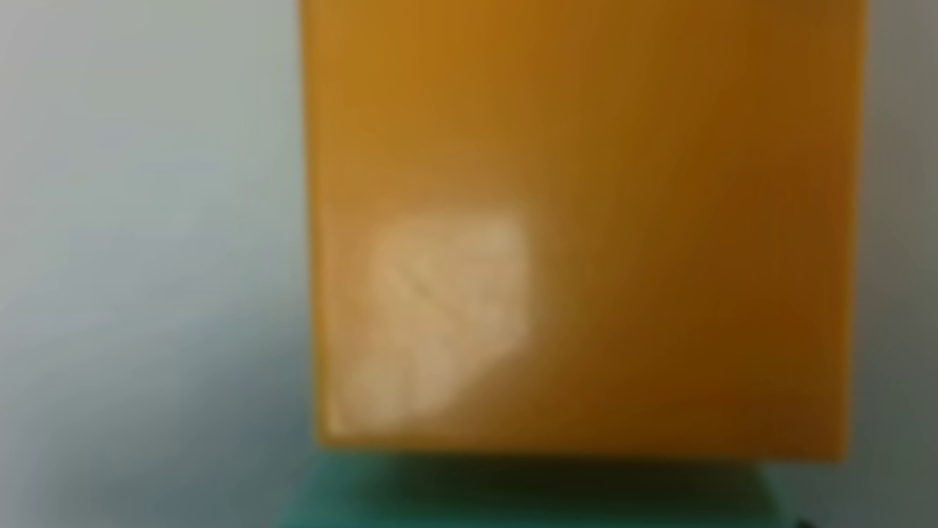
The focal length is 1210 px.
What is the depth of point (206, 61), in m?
0.129
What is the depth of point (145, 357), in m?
0.134
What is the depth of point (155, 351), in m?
0.134
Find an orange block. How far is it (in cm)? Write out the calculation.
Pixel: (582, 111)
Opposite edges: (308, 179), (854, 179)
Size in pixels = 854 - 308 = 546 px
Physical size ≈ 4.3 cm
Depth = focal length · physical size / size in pixels = 1210 · 4.3 / 546 = 9.5 cm
